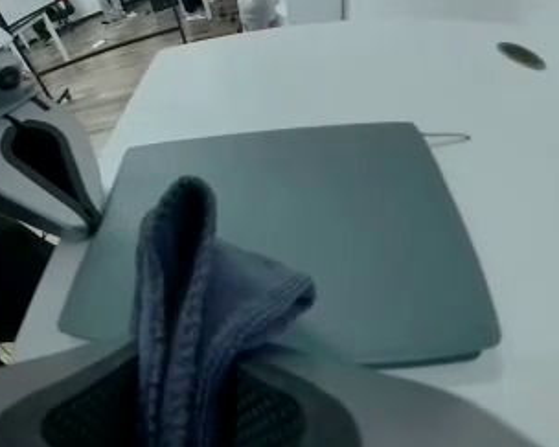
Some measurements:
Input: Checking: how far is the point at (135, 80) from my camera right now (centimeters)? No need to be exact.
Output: approximately 183 centimeters
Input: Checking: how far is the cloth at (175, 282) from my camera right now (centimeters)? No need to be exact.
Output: approximately 9 centimeters
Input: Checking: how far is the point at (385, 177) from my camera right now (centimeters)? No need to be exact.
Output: approximately 17 centimeters
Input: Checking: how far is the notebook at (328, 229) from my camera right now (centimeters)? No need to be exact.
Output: approximately 15 centimeters
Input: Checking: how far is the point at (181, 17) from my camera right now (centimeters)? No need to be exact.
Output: approximately 265 centimeters
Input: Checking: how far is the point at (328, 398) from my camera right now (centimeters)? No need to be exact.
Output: approximately 7 centimeters
